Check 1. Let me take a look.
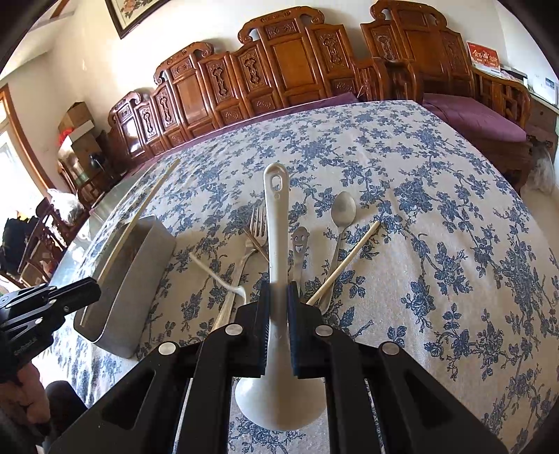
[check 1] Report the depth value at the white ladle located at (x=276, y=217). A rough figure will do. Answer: 108 millimetres.
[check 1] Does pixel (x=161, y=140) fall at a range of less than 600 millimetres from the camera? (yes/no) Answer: No.
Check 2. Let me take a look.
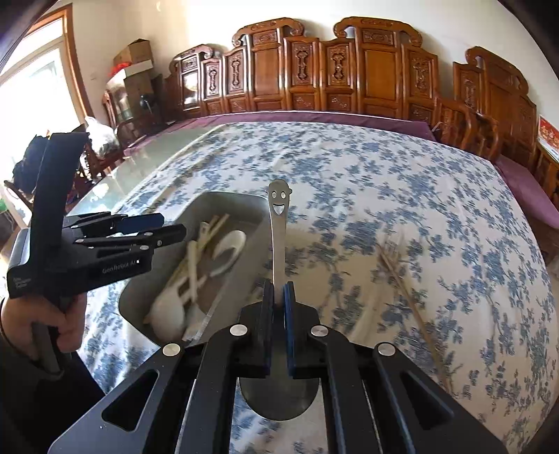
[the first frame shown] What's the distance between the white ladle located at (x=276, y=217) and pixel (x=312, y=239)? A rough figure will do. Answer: 133 millimetres.
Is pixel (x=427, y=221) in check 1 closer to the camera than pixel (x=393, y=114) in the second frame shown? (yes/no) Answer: Yes.
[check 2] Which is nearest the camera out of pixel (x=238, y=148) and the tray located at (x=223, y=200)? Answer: The tray located at (x=223, y=200).
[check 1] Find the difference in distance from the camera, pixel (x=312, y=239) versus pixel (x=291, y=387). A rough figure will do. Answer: 146 millimetres.
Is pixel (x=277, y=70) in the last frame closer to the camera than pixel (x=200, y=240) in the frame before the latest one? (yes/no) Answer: No.
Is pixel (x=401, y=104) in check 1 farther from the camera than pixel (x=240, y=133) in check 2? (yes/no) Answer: No.
